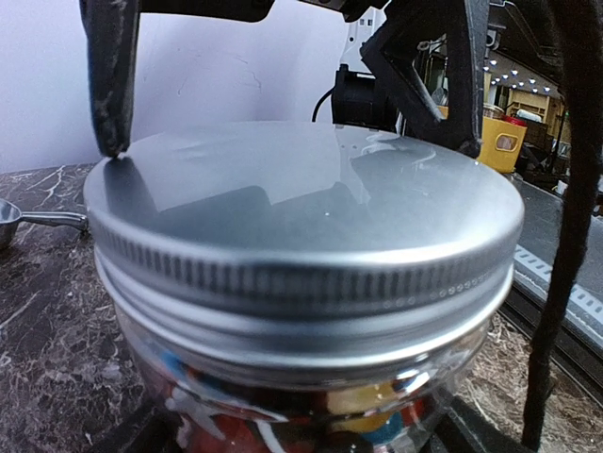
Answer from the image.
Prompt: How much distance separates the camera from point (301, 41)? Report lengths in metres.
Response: About 0.551 metres

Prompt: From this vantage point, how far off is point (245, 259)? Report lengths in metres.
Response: About 0.032 metres

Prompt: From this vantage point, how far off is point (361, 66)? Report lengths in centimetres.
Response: About 35.9 centimetres

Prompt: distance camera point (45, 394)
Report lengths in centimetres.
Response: About 10.8 centimetres

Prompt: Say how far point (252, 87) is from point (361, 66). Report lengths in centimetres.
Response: About 26.6 centimetres

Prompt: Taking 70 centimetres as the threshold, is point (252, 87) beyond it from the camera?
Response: No

